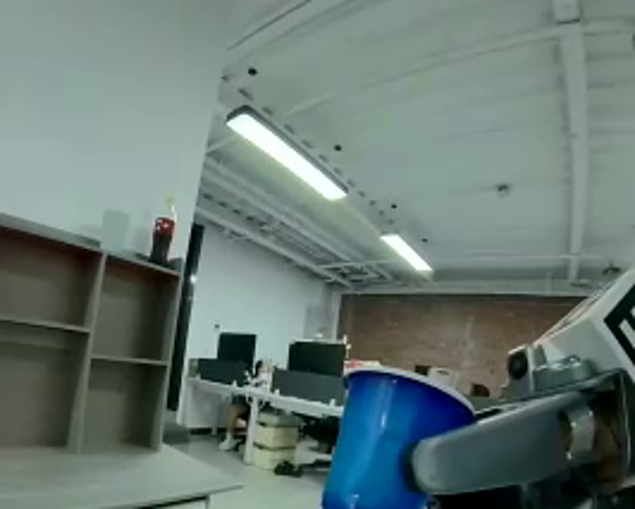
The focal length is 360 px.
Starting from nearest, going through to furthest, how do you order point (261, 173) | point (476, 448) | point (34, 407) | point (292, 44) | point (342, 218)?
point (476, 448)
point (34, 407)
point (292, 44)
point (261, 173)
point (342, 218)

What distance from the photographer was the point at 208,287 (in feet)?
13.896

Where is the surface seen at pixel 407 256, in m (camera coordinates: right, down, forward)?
(1.075, 0.008, 4.467)

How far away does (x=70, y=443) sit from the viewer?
736 millimetres

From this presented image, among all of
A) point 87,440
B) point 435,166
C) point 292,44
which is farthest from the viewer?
point 435,166

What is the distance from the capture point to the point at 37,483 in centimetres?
48.6

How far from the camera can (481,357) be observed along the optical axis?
4.923 metres

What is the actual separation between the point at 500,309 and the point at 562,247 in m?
1.275

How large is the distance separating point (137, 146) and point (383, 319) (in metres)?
4.977

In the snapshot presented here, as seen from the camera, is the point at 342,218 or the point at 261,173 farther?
the point at 342,218

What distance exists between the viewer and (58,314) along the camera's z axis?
2.784 feet

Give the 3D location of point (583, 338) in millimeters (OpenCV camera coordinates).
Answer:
(155, 38, 188)

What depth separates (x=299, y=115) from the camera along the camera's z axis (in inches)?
114.59

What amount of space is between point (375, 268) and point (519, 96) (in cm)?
331.1

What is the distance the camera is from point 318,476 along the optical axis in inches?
117.63

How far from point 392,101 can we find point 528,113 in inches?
37.87

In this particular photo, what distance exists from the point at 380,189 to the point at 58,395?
349.3cm

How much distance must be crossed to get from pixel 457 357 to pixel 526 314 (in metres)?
1.158

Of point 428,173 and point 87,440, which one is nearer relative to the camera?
point 87,440

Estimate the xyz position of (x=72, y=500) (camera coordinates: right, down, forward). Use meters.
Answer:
(-0.459, 0.438, 0.468)

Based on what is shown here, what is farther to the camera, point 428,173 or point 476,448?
point 428,173

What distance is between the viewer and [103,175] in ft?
3.418

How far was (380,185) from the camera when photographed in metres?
3.756
